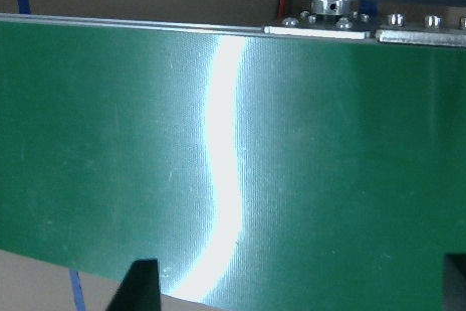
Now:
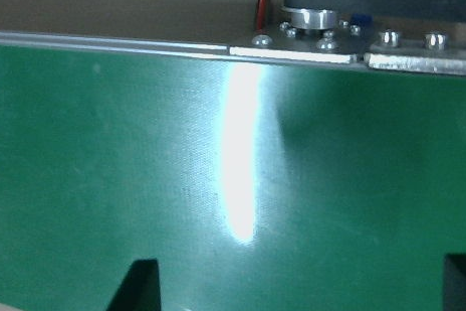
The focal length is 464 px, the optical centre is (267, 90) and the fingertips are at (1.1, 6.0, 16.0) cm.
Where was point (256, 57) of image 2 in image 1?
[286, 35]
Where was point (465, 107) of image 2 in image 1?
[455, 72]
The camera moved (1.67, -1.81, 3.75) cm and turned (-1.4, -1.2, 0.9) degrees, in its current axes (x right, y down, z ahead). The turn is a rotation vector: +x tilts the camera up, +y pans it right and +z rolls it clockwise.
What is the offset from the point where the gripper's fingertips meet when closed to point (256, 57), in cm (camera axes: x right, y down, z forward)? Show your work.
In image 1: (286, 35)
Lens distortion: small
Corrected for the turn = (286, 35) rotated by (1.4, 1.2, -0.9) degrees = (295, 23)
Parallax in x = 295 - 256 = 39 px
Pixels from centre = 295 - 267 = 28 px
Depth = (focal length * move right - pixels from centre * move ahead) / parallax = (464 * 1.67 - 28 * 3.75) / 39 = (774.88 - 105) / 39 = 669.88 / 39 = 17.2 cm
Right of the camera = (x - centre x) * depth / focal length = (256 - 267) * 17.2 / 464 = -0.4 cm
Down from the camera = (y - centre y) * depth / focal length = (57 - 90) * 17.2 / 464 = -1.2 cm
From the fingertips = (right, down, depth) - fingertips = (-0.4, -1.2, 17.2) - (1.1, 6.0, 16.0) = (-1.5, -7.2, 1.2) cm
Between the fingers? no
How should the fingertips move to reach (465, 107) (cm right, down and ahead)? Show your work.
In image 1: (455, 72)
Lens distortion: small
Corrected for the turn = (455, 72) rotated by (1.4, 1.2, -0.9) degrees = (466, 57)
Parallax in y = 57 - 107 = -50 px
Pixels from centre = 57 - 90 = -33 px
Depth = (focal length * move down - pixels from centre * move ahead) / parallax = (464 * (-1.81) - (-33) * 3.75) / (-50) = (-839.84 - (-123.75)) / (-50) = -716.09 / (-50) = 14.3 cm
Right of the camera = (x - centre x) * depth / focal length = (465 - 267) * 14.3 / 464 = 6.1 cm
Down from the camera = (y - centre y) * depth / focal length = (107 - 90) * 14.3 / 464 = 0.5 cm
From the fingertips = (right, down, depth) - fingertips = (6.1, 0.5, 14.3) - (1.1, 6.0, 16.0) = (5.0, -5.5, -1.7) cm
Between the fingers? no
